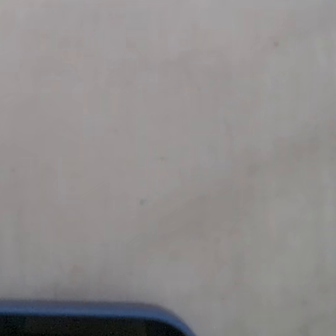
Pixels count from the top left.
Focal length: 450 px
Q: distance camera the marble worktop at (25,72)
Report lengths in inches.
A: about 3.9 inches
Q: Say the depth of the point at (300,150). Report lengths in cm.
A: about 11.1 centimetres
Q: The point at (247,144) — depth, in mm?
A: about 108 millimetres
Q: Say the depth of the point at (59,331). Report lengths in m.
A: about 0.090 metres
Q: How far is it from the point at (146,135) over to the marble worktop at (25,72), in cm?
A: about 3.1 centimetres
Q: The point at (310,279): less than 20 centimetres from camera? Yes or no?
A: yes
